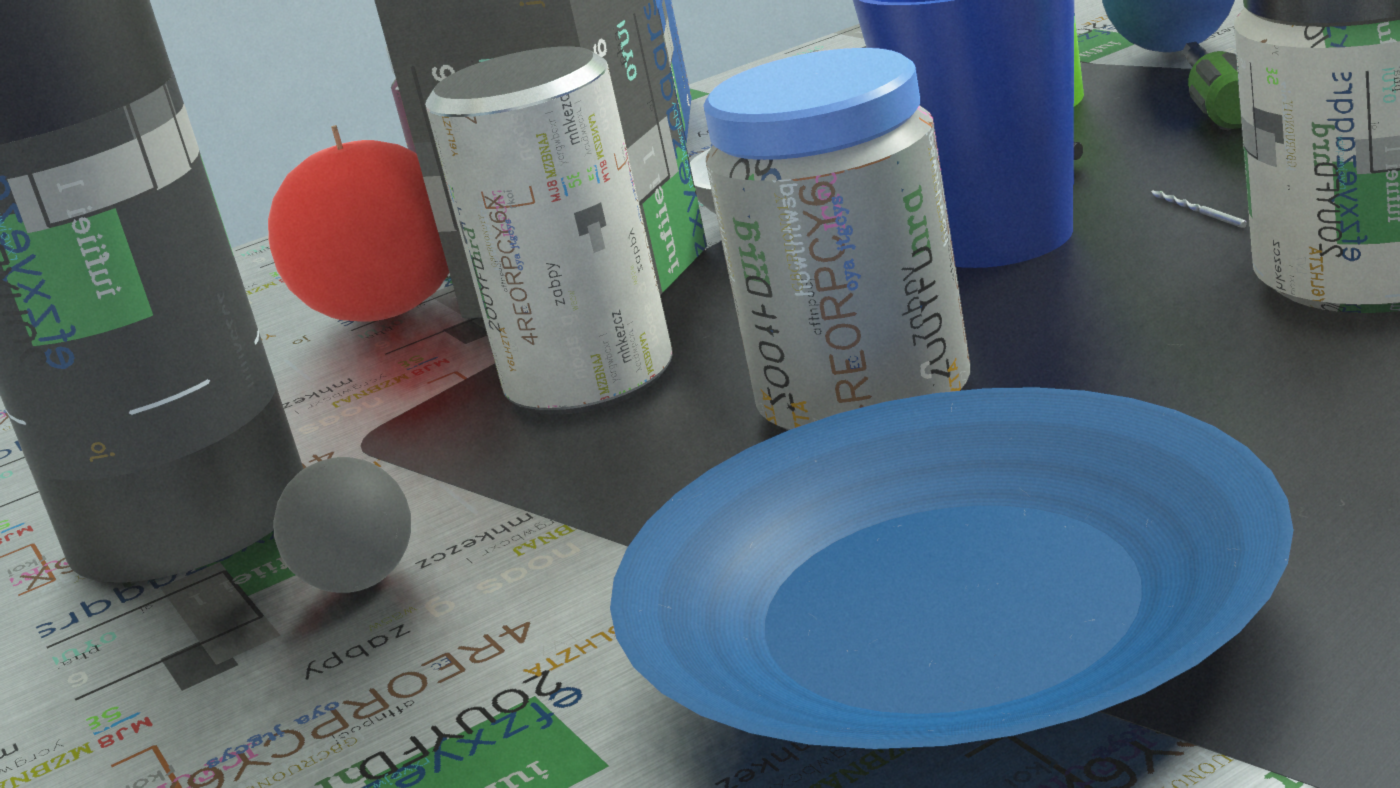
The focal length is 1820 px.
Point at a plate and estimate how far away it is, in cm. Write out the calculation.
Pixel: (951, 567)
Endpoints: (612, 618), (1290, 516)
Size in pixels = sqrt((1290 - 612)^2 + (618 - 516)^2) = 686 px
Physical size ≈ 17.8 cm
Distance = focal length * physical size / size in pixels = 1820 * 17.8 / 686 = 47.2 cm
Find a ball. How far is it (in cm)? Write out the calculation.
Pixel: (342, 524)
Endpoints: (294, 573), (390, 477)
Size in pixels = sqrt((390 - 294)^2 + (573 - 477)^2) = 136 px
Physical size ≈ 4.2 cm
Distance = focal length * physical size / size in pixels = 1820 * 4.2 / 136 = 56.2 cm
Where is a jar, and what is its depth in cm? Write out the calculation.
Pixel: (835, 234)
Endpoints: (801, 55), (873, 404)
Size in pixels = sqrt((873 - 801)^2 + (404 - 55)^2) = 356 px
Physical size ≈ 11.8 cm
Distance = focal length * physical size / size in pixels = 1820 * 11.8 / 356 = 60.3 cm
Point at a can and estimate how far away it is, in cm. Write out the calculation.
Pixel: (552, 228)
Endpoints: (509, 54), (590, 410)
Size in pixels = sqrt((590 - 509)^2 + (410 - 54)^2) = 365 px
Physical size ≈ 13.2 cm
Distance = focal length * physical size / size in pixels = 1820 * 13.2 / 365 = 65.8 cm
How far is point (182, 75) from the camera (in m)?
3.91
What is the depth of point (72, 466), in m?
0.60
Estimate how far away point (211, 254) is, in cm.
60.2
